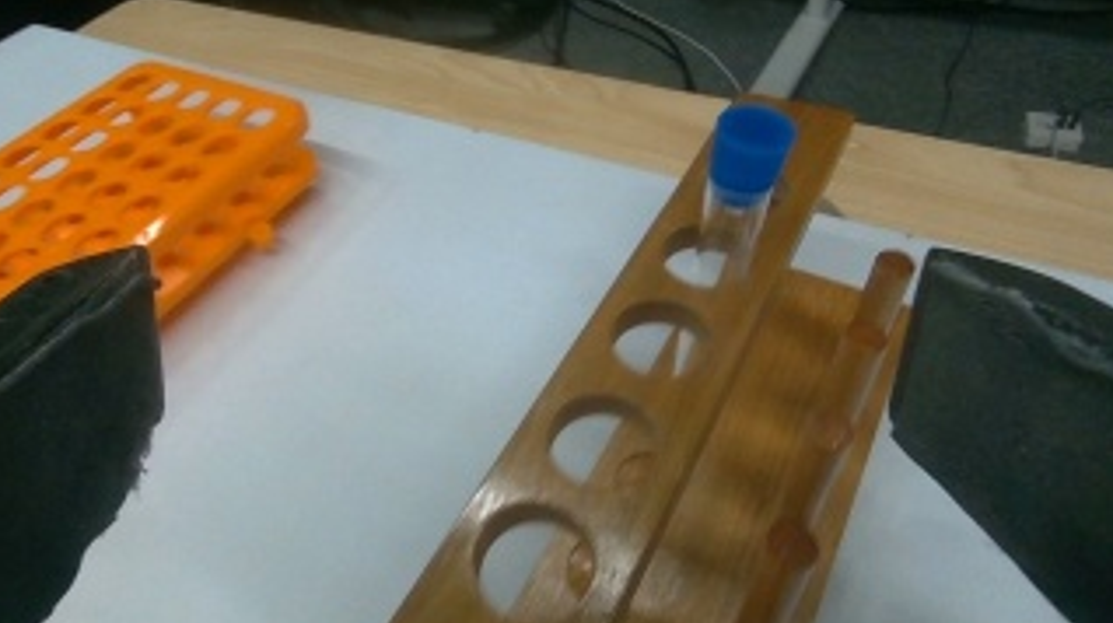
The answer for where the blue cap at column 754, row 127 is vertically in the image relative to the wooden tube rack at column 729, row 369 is up.
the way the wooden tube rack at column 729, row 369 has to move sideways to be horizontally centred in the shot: left.
